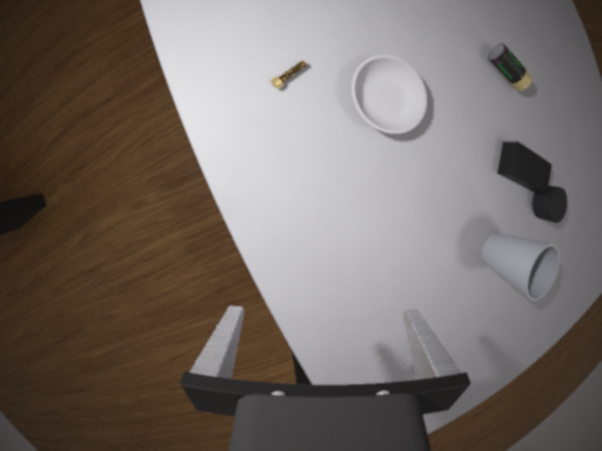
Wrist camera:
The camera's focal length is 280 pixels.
[request] Can you confirm the jaws are lined up with the bolt at <287, 74> to within 5 cm? (Y/N)
[reply] N
[request] Relative to the gripper, how far over to the left or right is the cylinder at <550, 204>? Tell me briefly.
[reply] Just about 33.0 cm to the right.
[request] The battery at <510, 67> is on the left or the right of the end effector? Tell me briefly.
[reply] I'd say right.
[request] Operator question: is the bowl at <389, 94> on the right of the gripper? (Y/N)
[reply] Y
[request] gripper pushed 9.2 cm where it points... still short of the bolt at <287, 74>? (Y/N)
[reply] Y
[request] Does the hand's line of travel pass the spot at <348, 122> at a distance of 5 cm or less? (Y/N)
[reply] N
[request] Say whether the arm needs to shift left or right to align with the block at <524, 167>. Tell me briefly.
[reply] Going by the photo, right.
[request] the move, not forward, that aims the claw at the spot at <526, 105>? Tell me briefly.
[reply] The move is 30.3 cm to the right and 11.7 cm up.
